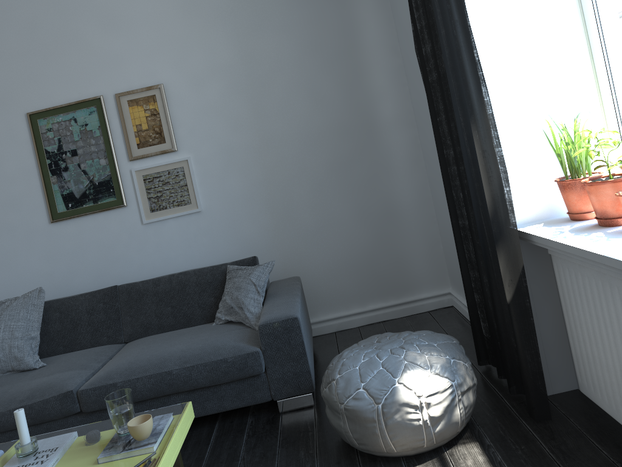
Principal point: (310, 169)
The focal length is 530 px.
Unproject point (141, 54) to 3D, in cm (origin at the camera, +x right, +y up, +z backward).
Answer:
(-123, 84, -388)

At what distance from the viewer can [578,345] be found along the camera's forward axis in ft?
6.80

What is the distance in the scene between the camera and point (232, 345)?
284 centimetres

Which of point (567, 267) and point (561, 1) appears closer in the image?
point (567, 267)

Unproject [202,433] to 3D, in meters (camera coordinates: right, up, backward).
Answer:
(-0.56, -1.35, -2.75)

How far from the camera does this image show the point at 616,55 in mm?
2204

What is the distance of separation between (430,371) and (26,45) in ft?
11.5

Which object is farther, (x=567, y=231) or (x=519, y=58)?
(x=519, y=58)

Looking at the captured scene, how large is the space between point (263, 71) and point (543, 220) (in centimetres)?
226

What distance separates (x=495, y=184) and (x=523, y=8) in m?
0.83

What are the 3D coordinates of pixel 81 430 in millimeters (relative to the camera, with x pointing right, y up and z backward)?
(-4500, -5120, -10497)

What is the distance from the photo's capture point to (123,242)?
3894mm

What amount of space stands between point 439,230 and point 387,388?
196 cm

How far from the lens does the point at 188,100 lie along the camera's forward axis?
3891 mm

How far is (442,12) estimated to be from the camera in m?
2.33

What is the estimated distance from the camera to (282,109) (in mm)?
3902

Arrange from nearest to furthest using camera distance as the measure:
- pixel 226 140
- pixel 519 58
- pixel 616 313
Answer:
1. pixel 616 313
2. pixel 519 58
3. pixel 226 140

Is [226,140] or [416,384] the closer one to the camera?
[416,384]

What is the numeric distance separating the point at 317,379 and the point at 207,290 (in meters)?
0.91

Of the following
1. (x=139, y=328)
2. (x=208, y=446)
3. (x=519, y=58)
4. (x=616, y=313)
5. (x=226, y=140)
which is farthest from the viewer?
(x=226, y=140)

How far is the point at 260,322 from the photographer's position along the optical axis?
110 inches

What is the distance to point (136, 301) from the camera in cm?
349

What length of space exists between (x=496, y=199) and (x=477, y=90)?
17.6 inches
